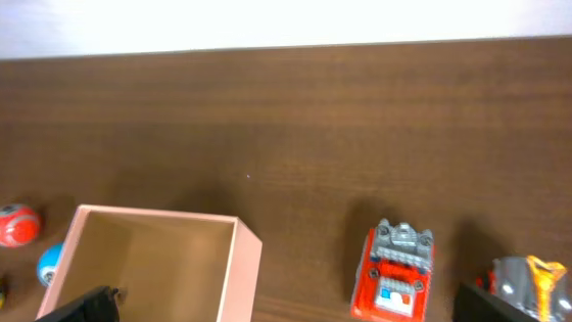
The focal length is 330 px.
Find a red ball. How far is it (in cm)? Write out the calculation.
Pixel: (12, 225)
Opposite edges: (13, 204), (13, 246)
Size in the image = 246 - 204 = 42 px
Real size: about 5.8 cm
Distance = focal length * real size / size in the image = 330 * 5.8 / 42 = 45.6 cm
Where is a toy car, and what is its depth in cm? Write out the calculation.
Pixel: (394, 270)
Opposite edges: (358, 270), (429, 283)
Size in the image = sqrt((429 - 358)^2 + (283 - 270)^2) = 72 px
Real size: about 6.6 cm
Distance = focal length * real size / size in the image = 330 * 6.6 / 72 = 30.2 cm
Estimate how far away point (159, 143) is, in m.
0.510
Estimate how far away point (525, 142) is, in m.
0.396
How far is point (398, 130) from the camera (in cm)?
43.6
